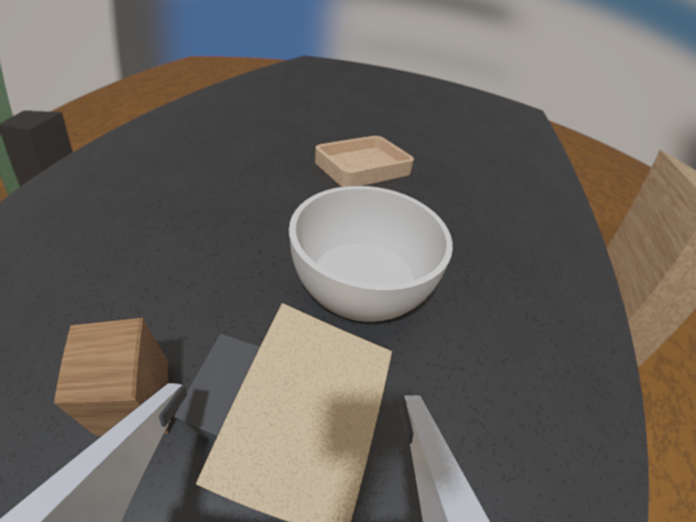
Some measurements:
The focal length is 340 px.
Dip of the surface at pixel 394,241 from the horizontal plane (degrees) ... 62°
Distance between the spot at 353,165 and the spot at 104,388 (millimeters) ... 331 millimetres
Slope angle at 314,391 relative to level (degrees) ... 16°
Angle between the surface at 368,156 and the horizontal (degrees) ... 0°
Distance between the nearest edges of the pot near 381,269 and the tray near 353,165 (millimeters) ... 77 millimetres
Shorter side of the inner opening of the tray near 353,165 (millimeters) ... 66 millimetres
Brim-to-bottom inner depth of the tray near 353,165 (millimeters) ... 15 millimetres
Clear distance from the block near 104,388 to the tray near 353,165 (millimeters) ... 242 millimetres
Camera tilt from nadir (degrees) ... 47°
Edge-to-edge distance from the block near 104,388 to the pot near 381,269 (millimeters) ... 97 millimetres
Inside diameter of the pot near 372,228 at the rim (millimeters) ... 102 millimetres
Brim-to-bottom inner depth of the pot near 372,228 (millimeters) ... 45 millimetres
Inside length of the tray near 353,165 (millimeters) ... 87 millimetres
